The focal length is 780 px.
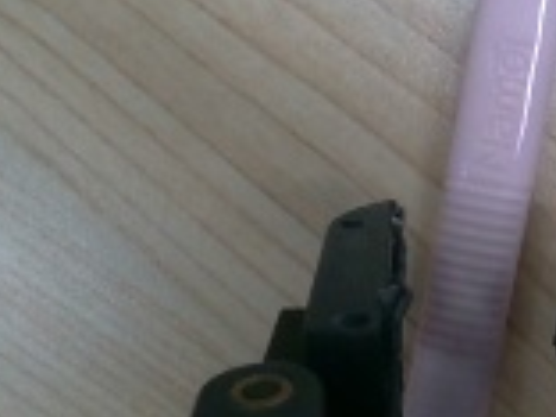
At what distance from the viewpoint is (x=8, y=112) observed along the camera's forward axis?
13.9 cm

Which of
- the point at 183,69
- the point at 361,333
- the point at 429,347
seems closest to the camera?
the point at 361,333

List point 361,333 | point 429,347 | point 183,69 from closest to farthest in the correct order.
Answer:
point 361,333
point 429,347
point 183,69

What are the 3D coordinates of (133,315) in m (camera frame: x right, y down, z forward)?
(-0.023, 0.018, 0.136)

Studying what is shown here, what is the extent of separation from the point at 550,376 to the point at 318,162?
0.050 metres

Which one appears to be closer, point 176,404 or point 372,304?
point 372,304

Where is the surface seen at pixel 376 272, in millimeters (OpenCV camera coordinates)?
(10, 7, 80)

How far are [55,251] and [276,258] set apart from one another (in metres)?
0.038

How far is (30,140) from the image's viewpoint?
0.138m

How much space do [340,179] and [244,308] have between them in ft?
0.087

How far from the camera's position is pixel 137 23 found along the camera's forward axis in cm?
13.2

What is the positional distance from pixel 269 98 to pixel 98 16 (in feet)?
0.103

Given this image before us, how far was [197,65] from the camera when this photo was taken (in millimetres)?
130

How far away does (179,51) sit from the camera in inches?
5.13

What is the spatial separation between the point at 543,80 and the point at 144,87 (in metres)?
0.064

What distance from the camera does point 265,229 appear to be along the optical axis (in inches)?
5.06

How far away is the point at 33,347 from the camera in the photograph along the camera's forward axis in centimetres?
14.1

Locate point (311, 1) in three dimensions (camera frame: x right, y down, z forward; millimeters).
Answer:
(6, -33, 124)

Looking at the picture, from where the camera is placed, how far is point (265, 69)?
127mm

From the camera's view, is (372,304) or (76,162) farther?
(76,162)

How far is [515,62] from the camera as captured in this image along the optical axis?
113 millimetres

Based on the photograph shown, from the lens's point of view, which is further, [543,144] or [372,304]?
[543,144]
